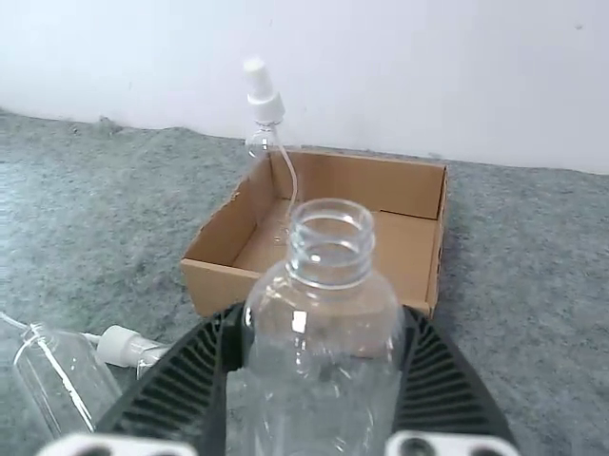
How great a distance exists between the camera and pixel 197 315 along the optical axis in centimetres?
31.5

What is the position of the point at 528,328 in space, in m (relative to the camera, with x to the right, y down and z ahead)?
(0.148, 0.069, 0.296)

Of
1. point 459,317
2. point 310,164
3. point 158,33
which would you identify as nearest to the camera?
point 459,317

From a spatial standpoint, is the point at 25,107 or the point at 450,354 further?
the point at 25,107

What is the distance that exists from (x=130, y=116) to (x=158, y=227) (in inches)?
9.17

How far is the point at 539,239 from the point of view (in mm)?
361

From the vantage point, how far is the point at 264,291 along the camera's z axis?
0.120 m

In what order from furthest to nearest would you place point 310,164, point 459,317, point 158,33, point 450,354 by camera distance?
point 158,33 > point 310,164 > point 459,317 > point 450,354

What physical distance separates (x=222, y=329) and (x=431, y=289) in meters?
0.189

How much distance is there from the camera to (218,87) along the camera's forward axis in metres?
0.493

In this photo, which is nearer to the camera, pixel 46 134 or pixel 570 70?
pixel 570 70

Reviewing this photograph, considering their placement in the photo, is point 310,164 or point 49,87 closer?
point 310,164

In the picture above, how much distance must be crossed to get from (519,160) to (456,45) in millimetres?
134

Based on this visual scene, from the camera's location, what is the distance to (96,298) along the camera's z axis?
332 millimetres

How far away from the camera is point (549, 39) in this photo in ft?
1.198

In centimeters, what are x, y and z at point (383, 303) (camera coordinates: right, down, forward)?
(1.9, 2.0, 11.6)

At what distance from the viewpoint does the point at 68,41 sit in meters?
0.514

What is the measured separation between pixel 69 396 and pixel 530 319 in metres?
0.306

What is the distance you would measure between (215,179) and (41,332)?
0.713 feet

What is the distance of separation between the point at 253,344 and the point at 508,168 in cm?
40.2

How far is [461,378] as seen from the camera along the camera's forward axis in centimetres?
9.3

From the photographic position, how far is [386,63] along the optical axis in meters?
0.420

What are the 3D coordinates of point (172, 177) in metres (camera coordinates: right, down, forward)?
(-0.151, -0.055, 0.461)
